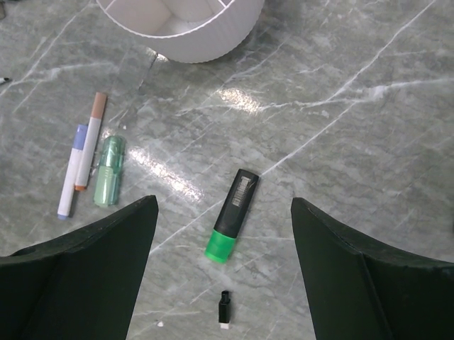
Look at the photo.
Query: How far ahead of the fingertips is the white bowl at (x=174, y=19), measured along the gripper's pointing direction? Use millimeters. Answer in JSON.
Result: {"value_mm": 253}
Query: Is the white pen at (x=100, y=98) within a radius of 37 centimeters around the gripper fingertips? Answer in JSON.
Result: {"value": true}
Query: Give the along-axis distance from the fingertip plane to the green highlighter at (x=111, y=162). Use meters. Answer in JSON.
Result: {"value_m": 0.133}
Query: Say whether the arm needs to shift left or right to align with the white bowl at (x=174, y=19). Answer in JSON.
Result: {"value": "left"}
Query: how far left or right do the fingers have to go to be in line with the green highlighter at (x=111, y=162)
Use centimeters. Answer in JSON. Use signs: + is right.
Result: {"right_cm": -13.9}
